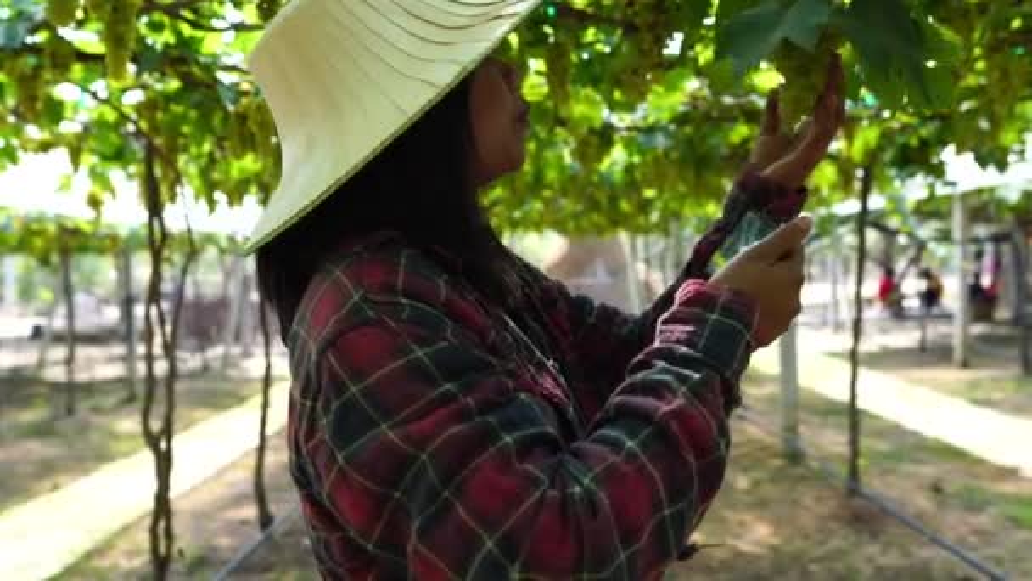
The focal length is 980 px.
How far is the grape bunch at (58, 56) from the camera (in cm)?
287.7
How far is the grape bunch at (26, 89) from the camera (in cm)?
313.1
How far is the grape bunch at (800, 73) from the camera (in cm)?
112.7
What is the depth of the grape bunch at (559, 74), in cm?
297.7
